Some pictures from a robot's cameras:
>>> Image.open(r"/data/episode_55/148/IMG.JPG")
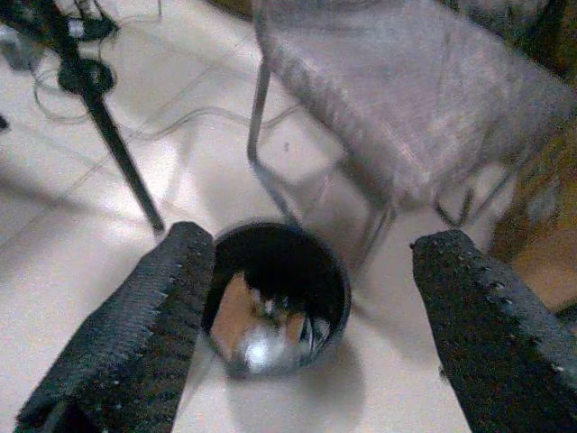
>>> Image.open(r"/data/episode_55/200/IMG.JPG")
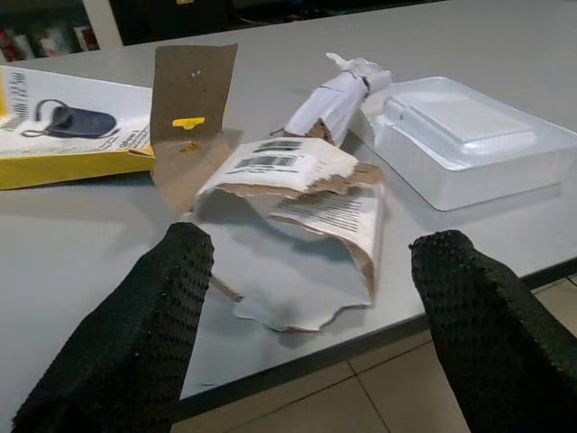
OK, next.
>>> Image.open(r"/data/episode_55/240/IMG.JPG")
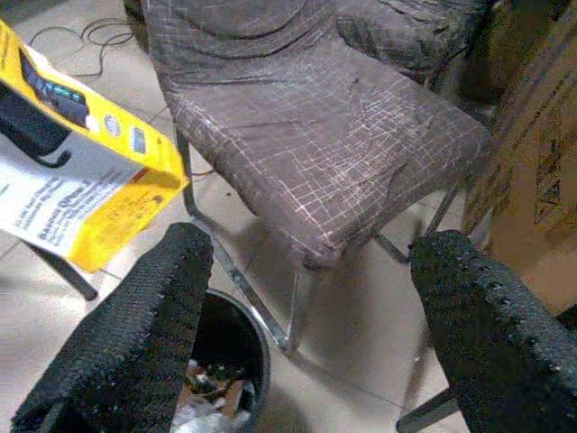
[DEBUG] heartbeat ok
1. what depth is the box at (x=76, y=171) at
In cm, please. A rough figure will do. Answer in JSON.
{"answer_cm": 22}
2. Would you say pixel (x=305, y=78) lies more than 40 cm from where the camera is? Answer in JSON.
{"answer": true}
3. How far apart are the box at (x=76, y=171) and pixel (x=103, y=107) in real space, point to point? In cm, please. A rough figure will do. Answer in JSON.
{"answer_cm": 4}
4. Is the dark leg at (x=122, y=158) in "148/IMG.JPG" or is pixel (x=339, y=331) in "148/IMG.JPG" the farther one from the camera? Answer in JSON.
{"answer": "dark leg at (x=122, y=158) in \"148/IMG.JPG\""}
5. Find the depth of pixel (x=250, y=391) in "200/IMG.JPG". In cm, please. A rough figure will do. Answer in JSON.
{"answer_cm": 15}
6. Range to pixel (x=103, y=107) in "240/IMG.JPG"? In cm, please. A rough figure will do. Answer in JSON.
{"answer_cm": 22}
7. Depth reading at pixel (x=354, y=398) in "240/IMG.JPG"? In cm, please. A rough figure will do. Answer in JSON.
{"answer_cm": 70}
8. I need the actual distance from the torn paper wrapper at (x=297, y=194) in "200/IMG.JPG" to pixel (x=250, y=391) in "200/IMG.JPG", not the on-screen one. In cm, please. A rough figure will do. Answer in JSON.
{"answer_cm": 9}
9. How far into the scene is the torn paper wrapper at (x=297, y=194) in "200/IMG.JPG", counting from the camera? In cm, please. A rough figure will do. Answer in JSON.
{"answer_cm": 16}
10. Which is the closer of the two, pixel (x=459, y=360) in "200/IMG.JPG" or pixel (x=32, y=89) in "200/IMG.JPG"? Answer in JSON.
{"answer": "pixel (x=459, y=360) in \"200/IMG.JPG\""}
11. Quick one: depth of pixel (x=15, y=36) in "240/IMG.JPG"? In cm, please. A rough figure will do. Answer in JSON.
{"answer_cm": 18}
